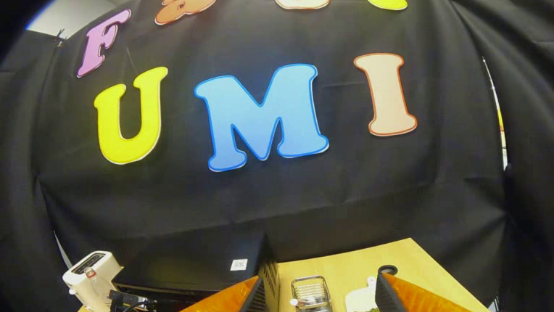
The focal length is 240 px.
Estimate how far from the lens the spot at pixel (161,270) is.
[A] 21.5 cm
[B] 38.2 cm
[B] 38.2 cm
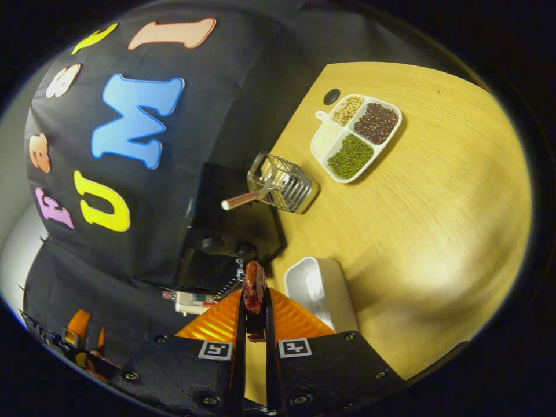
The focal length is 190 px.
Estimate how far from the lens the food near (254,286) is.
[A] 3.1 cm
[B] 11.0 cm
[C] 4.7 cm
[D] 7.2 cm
[B] 11.0 cm
